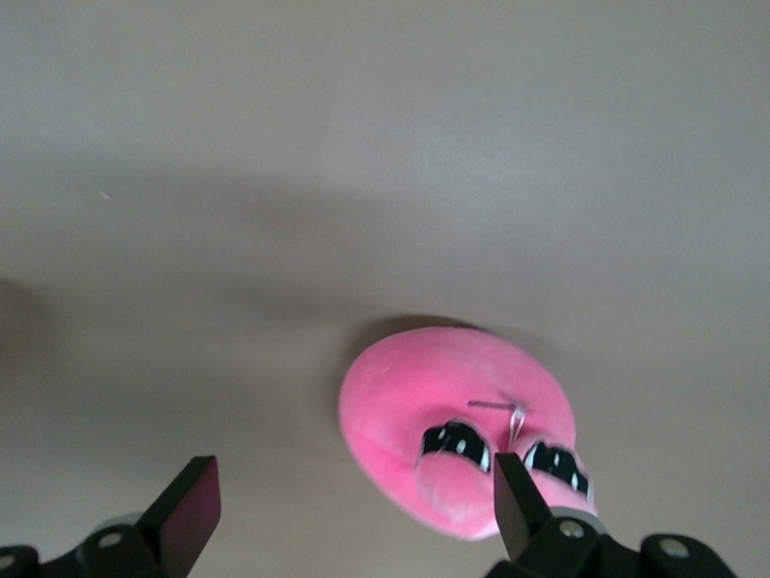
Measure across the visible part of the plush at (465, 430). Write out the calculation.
Physical size ≈ 16.7 cm
Edge pixels: (353, 455), (569, 407)
Size in pixels = √((569 − 353)² + (455 − 407)²) = 221 px
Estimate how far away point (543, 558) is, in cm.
9.4
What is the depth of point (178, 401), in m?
0.442
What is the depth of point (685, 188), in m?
0.396
